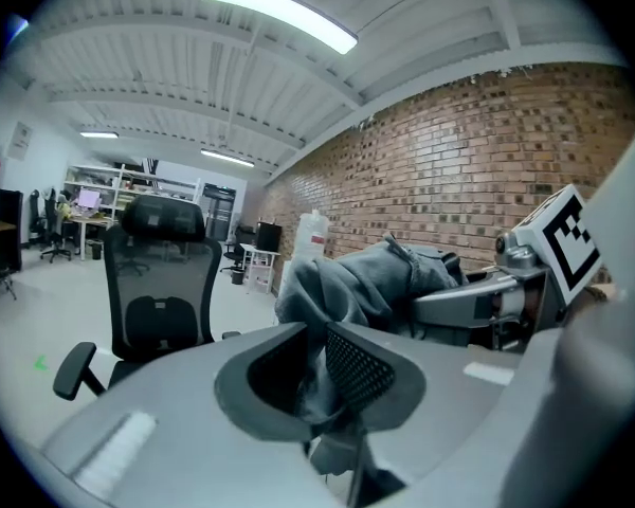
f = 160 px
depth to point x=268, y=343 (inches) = 3.0
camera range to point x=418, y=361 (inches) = 2.1
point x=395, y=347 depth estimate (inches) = 2.6
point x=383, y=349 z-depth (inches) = 2.6
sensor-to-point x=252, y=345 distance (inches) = 2.8
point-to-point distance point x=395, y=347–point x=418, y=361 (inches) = 0.6
